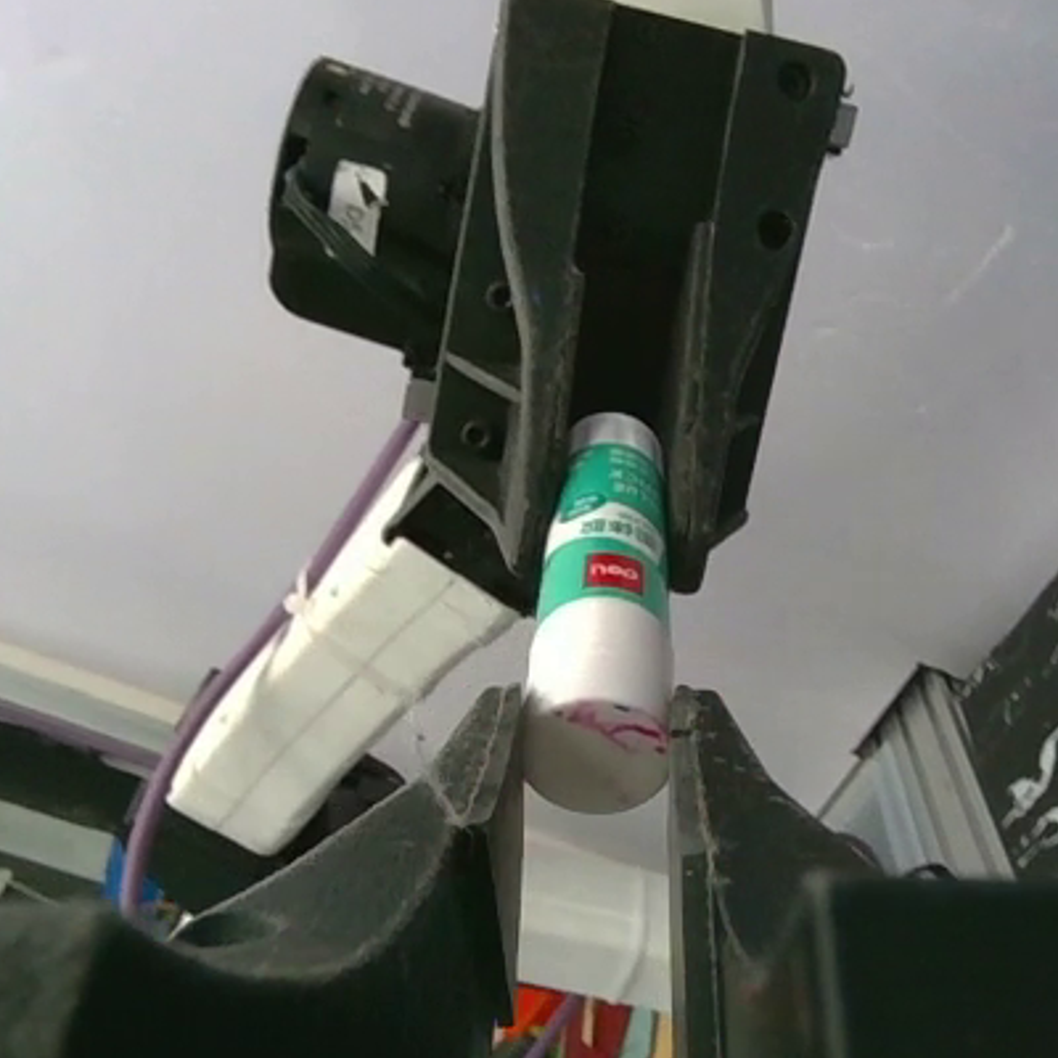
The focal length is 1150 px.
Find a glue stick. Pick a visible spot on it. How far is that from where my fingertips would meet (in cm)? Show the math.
Where the fingertips would meet: at (602, 708), depth ≈ 14.9 cm
Glue stick: at (593, 699), depth ≈ 13.8 cm
Forward = object depth - fingertip depth = 13.8 - 14.9 = -1.1 cm
Right of the fingertips ≈ 0.0 cm
Down from the fingertips ≈ -0.2 cm
Straight-line distance = √(forward² + right² + down²) = √((-1.1)² + 0.0² + (-0.2)²) = 1.1 cm
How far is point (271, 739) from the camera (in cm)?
43.5
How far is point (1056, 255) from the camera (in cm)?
69.4
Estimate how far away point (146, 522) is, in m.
0.782
